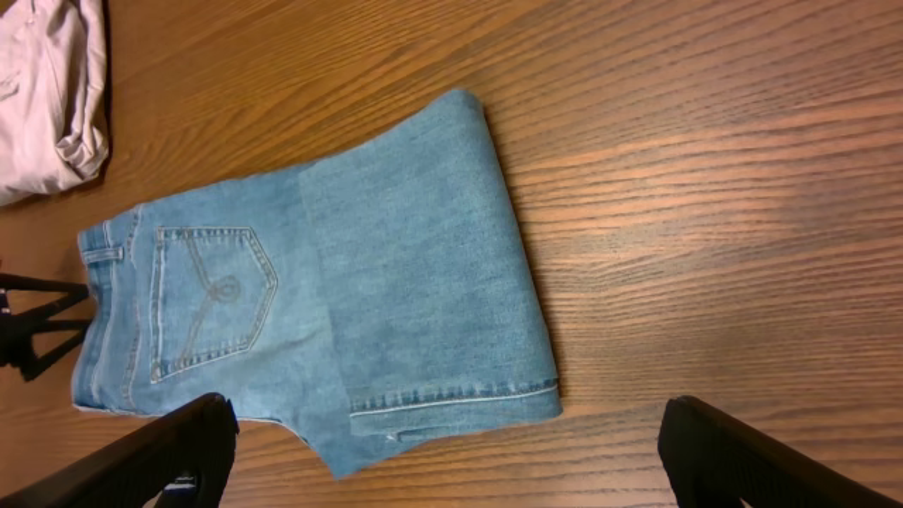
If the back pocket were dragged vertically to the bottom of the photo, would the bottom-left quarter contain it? yes
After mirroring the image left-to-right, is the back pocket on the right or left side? right
